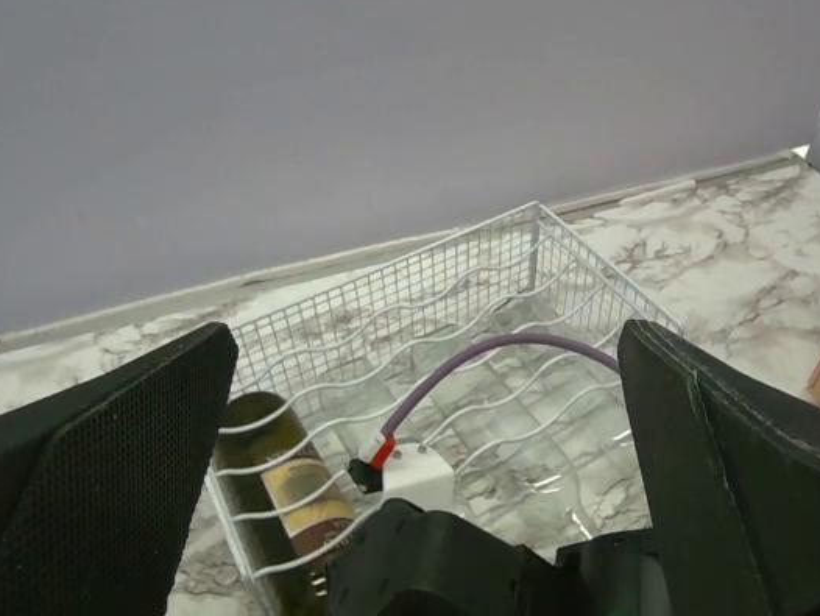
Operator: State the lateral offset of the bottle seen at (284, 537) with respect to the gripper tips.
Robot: Left by 5 inches
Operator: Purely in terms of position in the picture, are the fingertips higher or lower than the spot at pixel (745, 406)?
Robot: Higher
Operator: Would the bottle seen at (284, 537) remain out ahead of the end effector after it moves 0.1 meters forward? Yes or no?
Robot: No
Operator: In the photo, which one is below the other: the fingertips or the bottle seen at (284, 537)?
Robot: The bottle seen at (284, 537)
